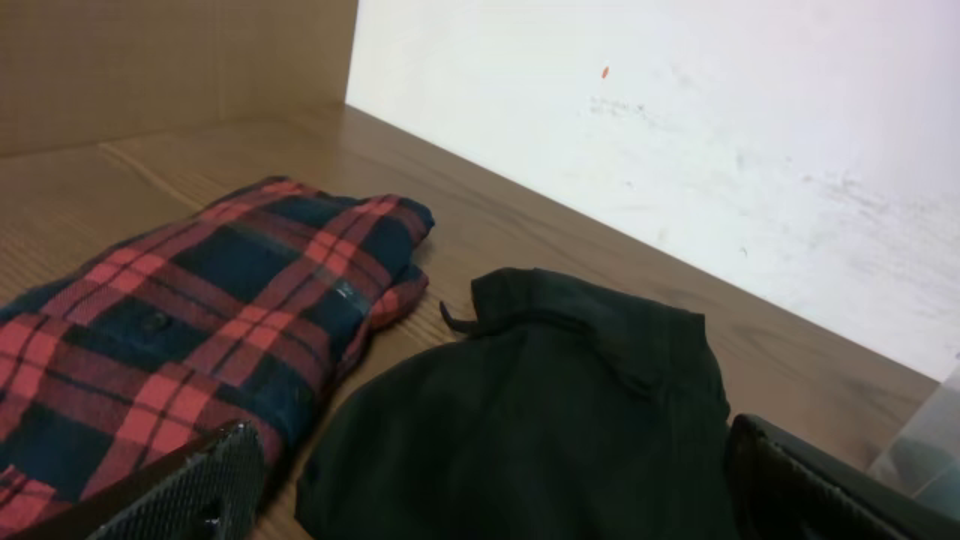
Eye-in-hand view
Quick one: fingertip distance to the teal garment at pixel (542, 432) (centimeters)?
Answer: The gap is 16.6 cm.
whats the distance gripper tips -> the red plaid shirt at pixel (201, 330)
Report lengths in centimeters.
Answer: approx 19.9 cm
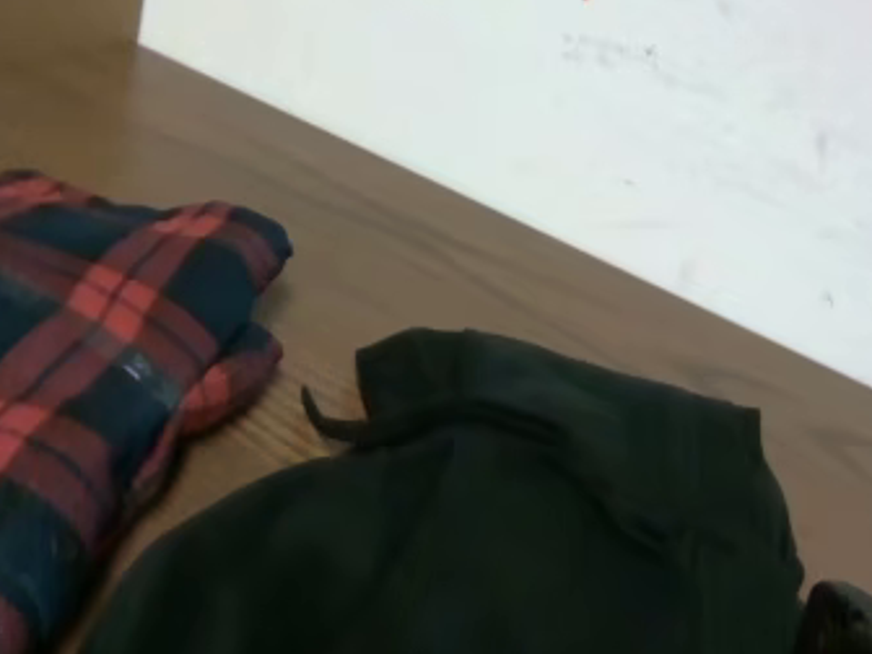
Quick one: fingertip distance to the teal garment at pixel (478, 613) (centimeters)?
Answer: The gap is 16.6 cm.
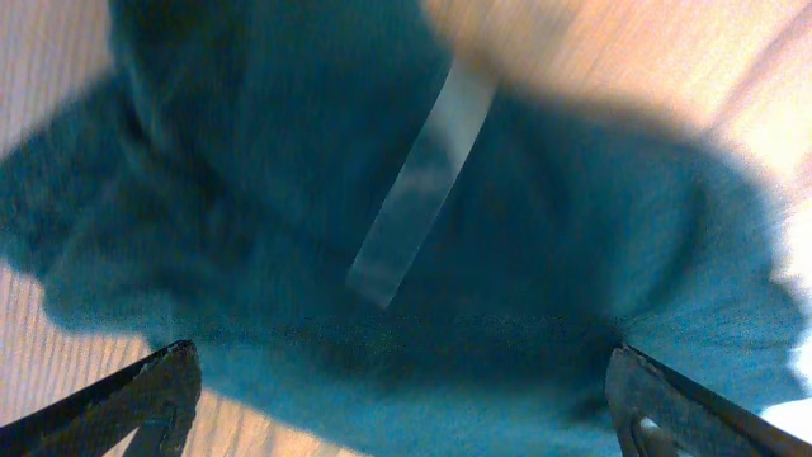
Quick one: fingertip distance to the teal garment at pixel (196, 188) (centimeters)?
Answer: The gap is 9.5 cm.
